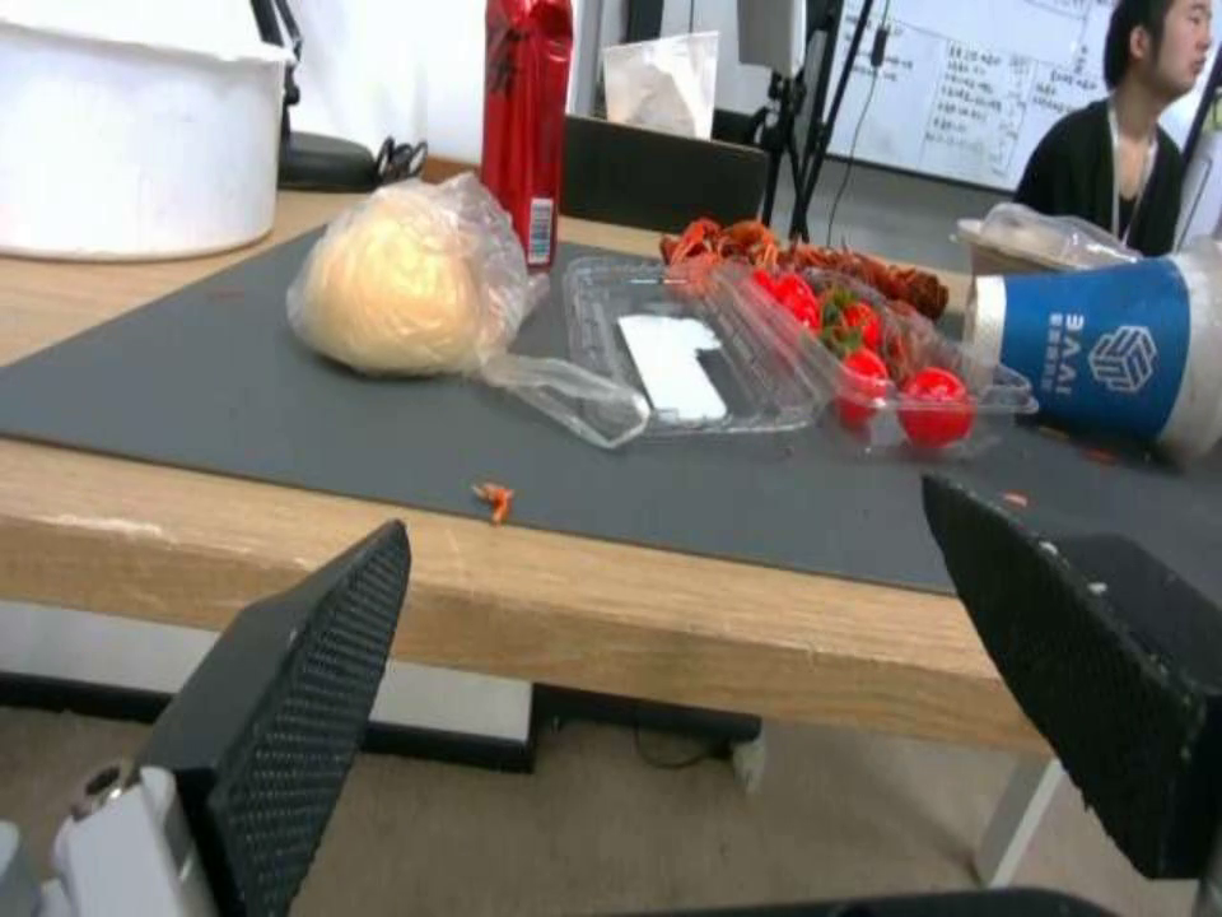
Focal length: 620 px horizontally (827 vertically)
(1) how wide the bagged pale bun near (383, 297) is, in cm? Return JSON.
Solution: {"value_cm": 7.9}
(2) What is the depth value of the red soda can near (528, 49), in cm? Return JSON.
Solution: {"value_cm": 38.7}
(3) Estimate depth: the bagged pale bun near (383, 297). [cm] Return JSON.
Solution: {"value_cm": 25.9}
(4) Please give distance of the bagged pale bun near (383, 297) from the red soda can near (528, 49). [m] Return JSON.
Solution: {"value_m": 0.197}
